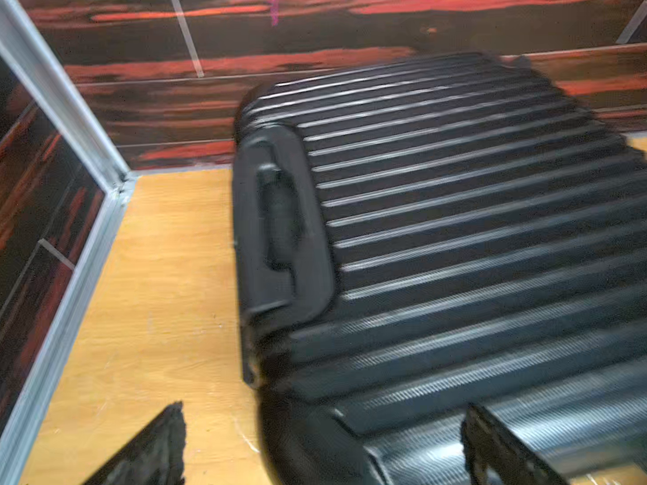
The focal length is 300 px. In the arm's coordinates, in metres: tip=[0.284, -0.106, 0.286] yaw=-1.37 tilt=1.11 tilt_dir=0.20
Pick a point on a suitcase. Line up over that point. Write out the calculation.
Suitcase: at (473, 255)
Spot straight below the gripper: (311, 440)
Offset right in the image ≈ 0.114 m
Offset up in the image ≈ 0.102 m
Image right, in the arm's axes = (cos(yaw), sin(yaw)) = (cos(-1.37), sin(-1.37)) = (0.199, -0.980)
Image up, in the arm's axes = (-sin(yaw), cos(yaw)) = (0.980, 0.199)
Move = offset right × image right + offset up × image up = 0.114 × (0.199, -0.980) + 0.102 × (0.980, 0.199) = (0.123, -0.091) m
Target = tip + move = (0.284, -0.106) + (0.123, -0.091) = (0.407, -0.197) m
Length of the move = √(0.123² + (-0.091)²) = 0.153 m
Lined up already (within 0.02 m)? 0.153 ≥ 0.02, so no
